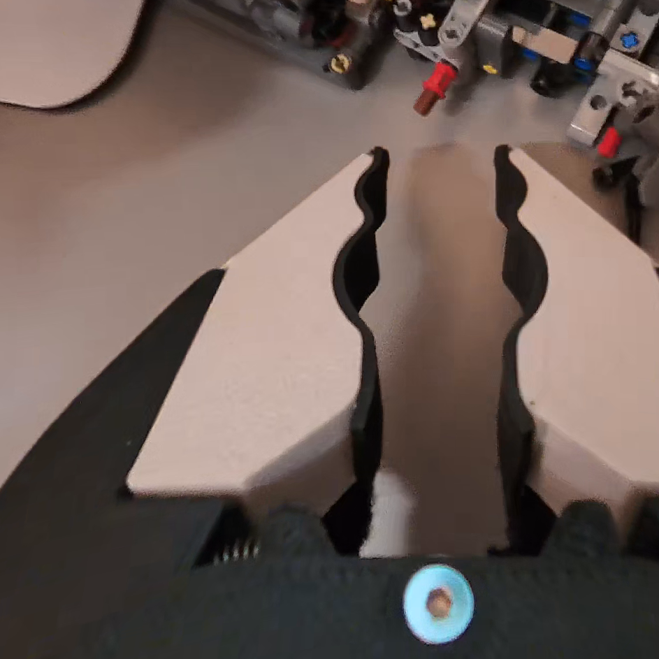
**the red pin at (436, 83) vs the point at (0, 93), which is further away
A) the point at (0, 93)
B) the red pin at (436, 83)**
A)

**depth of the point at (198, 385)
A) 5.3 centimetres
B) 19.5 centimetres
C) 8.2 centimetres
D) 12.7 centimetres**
C)

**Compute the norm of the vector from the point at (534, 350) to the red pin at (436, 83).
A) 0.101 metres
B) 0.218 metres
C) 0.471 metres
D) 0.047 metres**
A)

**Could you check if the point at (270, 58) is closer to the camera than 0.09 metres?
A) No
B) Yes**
A)

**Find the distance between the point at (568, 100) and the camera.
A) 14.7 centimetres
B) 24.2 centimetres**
A)

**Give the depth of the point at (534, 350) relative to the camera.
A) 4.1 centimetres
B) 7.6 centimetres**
B)

